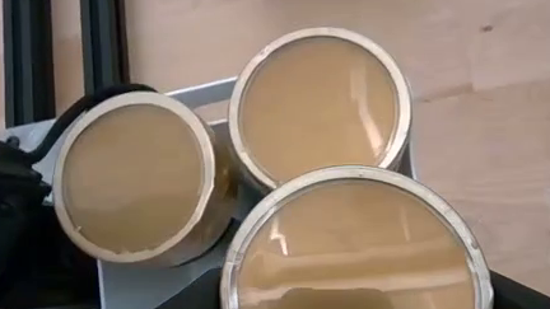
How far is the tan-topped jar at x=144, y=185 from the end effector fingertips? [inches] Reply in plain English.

The distance from the fingertips to the tan-topped jar at x=144, y=185 is 2.9 in.

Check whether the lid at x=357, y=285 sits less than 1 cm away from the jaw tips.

no

